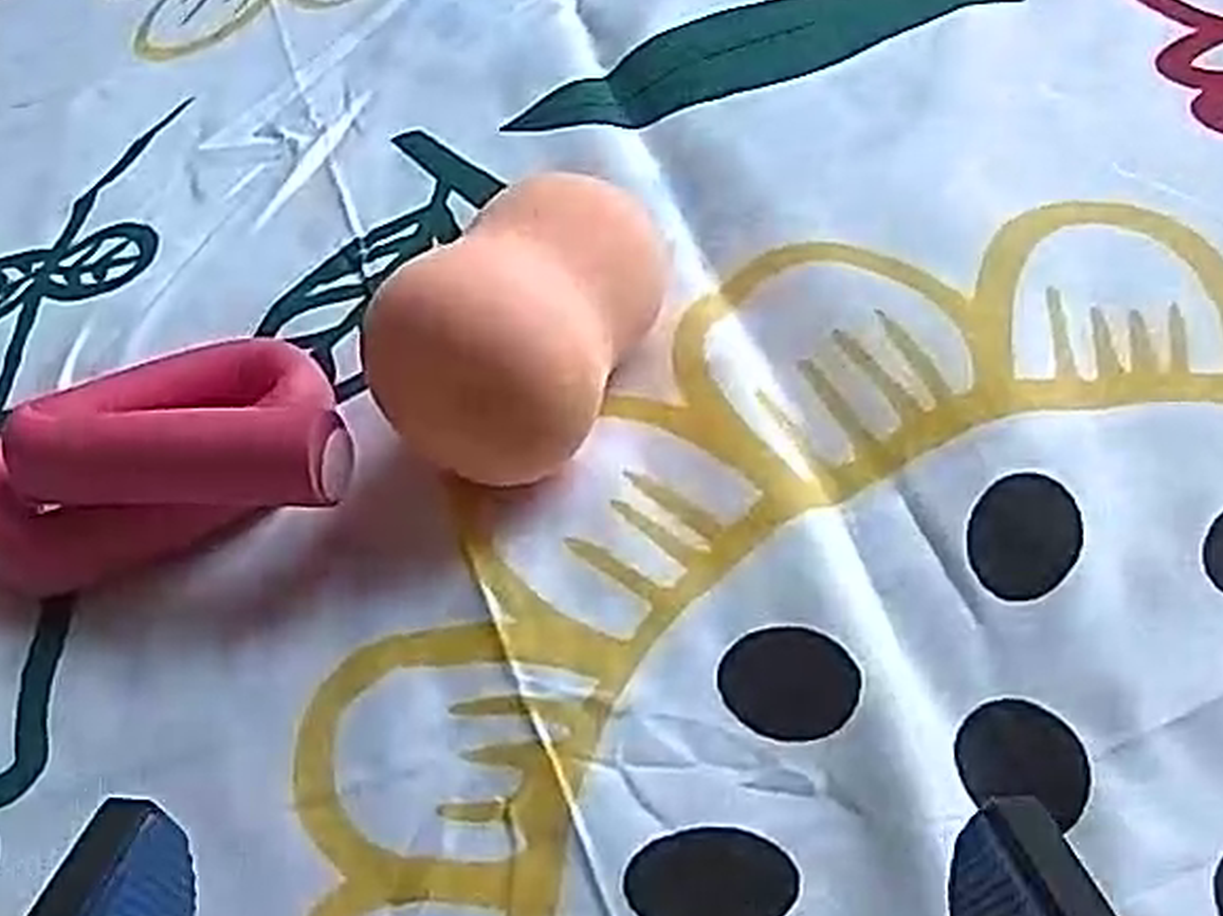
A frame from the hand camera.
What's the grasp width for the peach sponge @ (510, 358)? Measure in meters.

About 0.034 meters across.

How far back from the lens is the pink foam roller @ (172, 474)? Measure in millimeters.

Approximately 200 millimeters.

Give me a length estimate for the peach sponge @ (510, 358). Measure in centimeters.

About 5.2 centimeters.

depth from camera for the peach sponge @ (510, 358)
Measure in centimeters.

Roughly 18.6 centimeters.

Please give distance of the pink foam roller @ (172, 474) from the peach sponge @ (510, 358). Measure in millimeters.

59 millimeters

